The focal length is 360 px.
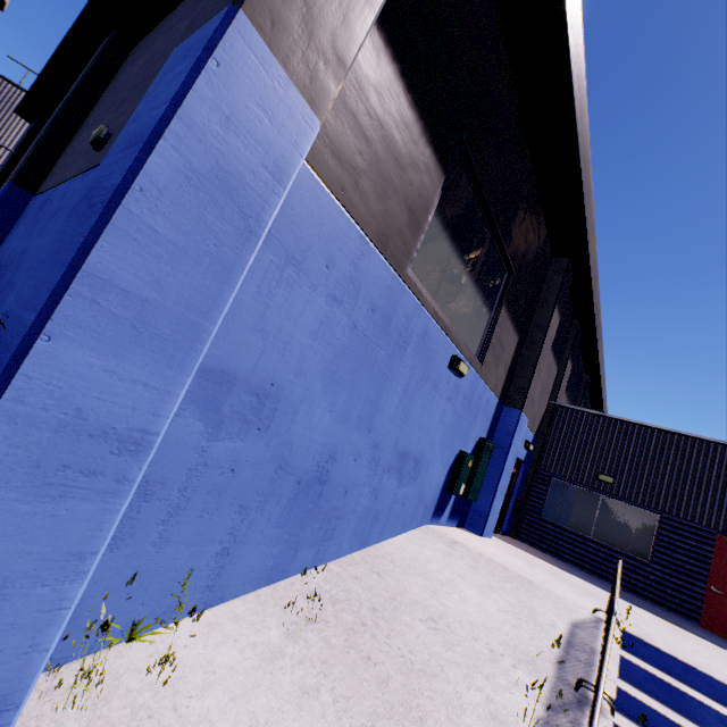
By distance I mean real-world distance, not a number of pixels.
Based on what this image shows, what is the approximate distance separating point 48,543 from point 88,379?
3.44 ft

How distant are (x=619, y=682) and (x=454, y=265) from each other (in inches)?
264

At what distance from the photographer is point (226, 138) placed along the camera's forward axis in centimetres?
262

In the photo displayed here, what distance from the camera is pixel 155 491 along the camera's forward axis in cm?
321

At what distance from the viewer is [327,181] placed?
4.03 metres

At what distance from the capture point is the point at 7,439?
2025 mm

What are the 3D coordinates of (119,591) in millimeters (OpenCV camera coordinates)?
(-2108, 1970, 3145)

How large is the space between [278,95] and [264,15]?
49 centimetres

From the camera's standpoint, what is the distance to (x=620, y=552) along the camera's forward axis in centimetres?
1105

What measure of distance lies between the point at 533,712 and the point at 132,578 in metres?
3.86

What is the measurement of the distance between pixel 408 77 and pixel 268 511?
5731mm

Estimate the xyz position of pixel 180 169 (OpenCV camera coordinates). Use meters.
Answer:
(-1.23, -1.30, 2.43)

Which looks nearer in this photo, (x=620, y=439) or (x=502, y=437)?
(x=502, y=437)

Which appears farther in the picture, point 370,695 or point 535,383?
point 535,383

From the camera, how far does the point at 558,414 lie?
44.0ft

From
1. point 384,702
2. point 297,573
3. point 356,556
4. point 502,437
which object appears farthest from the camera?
point 502,437

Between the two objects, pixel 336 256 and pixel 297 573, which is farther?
pixel 297 573

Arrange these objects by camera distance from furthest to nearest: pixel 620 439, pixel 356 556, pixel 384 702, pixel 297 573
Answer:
pixel 620 439
pixel 356 556
pixel 297 573
pixel 384 702

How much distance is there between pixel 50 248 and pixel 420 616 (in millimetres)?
5470

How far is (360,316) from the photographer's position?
4.89 m

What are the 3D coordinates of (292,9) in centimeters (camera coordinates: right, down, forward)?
(-55, -275, 282)

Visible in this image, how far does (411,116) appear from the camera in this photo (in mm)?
4914

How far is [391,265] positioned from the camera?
5.19 meters
